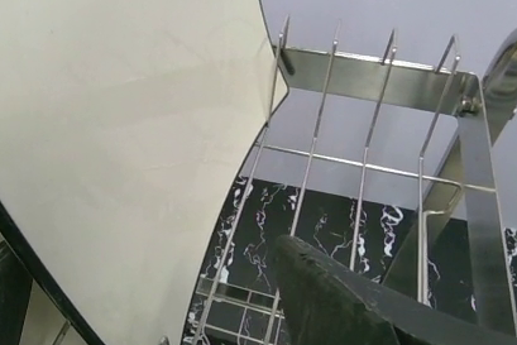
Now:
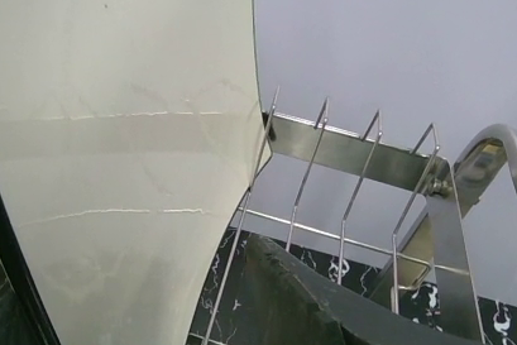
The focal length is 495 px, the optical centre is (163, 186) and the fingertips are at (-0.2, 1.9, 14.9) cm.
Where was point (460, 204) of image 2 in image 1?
[489, 121]
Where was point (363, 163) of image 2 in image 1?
[383, 88]
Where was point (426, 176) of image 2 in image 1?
[454, 95]
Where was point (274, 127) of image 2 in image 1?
[290, 59]
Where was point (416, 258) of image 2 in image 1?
[446, 179]
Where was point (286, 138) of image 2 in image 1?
[302, 70]
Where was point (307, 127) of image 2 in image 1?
[323, 56]
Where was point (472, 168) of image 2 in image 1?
[502, 79]
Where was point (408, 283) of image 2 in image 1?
[439, 208]
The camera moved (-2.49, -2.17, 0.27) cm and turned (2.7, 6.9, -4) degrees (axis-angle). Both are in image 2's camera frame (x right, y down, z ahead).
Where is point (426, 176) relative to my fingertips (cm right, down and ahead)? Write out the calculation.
Match in image 1: (454, 95)
Lens distortion: small
Without the rotation = (454, 95) rotated by (-2.7, -6.9, 4) degrees = (382, 141)
Shift in x = 382 - 426 = -44 px
Pixels from centre = 382 - 163 = 219 px
Depth = (focal length * move right - pixels from centre * move ahead) / shift = (495 * (-2.49) - 219 * 0.27) / (-44) = (-1232.55 - 59.13) / (-44) = -1291.68 / (-44) = 29.4 cm
Right of the camera = (x - centre x) * depth / focal length = (426 - 163) * 29.4 / 495 = 15.6 cm
Down from the camera = (y - centre y) * depth / focal length = (176 - 186) * 29.4 / 495 = -0.6 cm
Offset = (right, down, depth) - fingertips = (15.6, -0.6, 29.4) - (-0.2, 1.9, 14.9) = (15.8, -2.5, 14.5) cm
Between the fingers? no
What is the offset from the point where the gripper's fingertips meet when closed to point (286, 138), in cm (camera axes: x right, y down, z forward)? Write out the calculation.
Match in image 1: (302, 70)
Lens distortion: small
Without the rotation = (302, 70) rotated by (-2.7, -6.9, 4) degrees = (245, 105)
Shift in x = 245 - 286 = -41 px
Pixels from centre = 245 - 163 = 82 px
Depth = (focal length * move right - pixels from centre * move ahead) / shift = (495 * (-2.49) - 82 * 0.27) / (-41) = (-1232.55 - 22.14) / (-41) = -1254.69 / (-41) = 30.6 cm
Right of the camera = (x - centre x) * depth / focal length = (286 - 163) * 30.6 / 495 = 7.6 cm
Down from the camera = (y - centre y) * depth / focal length = (138 - 186) * 30.6 / 495 = -3.0 cm
Offset = (right, down, depth) - fingertips = (7.6, -3.0, 30.6) - (-0.2, 1.9, 14.9) = (7.8, -4.9, 15.7) cm
Between the fingers? no
